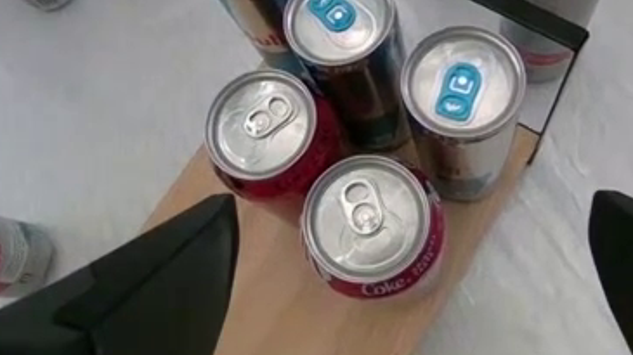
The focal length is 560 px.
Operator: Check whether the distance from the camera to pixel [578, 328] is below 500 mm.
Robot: yes
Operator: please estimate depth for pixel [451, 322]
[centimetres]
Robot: 37.5 cm or so.
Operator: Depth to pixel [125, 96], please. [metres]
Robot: Approximately 0.488 m.
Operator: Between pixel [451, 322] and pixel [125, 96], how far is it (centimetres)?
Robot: Just about 32.1 cm.
